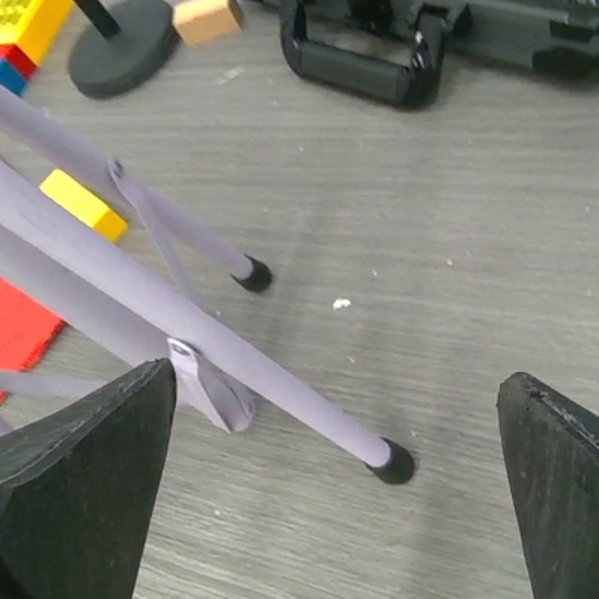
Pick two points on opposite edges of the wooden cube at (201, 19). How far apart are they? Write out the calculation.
True size: about 5.5 cm
Edge pixels: (177, 28), (238, 6)
Size in the image = sqrt((238 - 177)^2 + (28 - 6)^2) = 65 px
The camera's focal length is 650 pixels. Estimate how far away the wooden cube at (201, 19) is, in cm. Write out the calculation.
Distance = focal length * true size / size in the image = 650 * 5.5 / 65 = 55.0 cm
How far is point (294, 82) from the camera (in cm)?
48.7
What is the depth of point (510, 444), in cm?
14.0
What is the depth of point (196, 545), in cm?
35.0
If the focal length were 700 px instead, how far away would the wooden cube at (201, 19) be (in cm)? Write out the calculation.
Distance = focal length * true size / size in the image = 700 * 5.5 / 65 = 59.2 cm
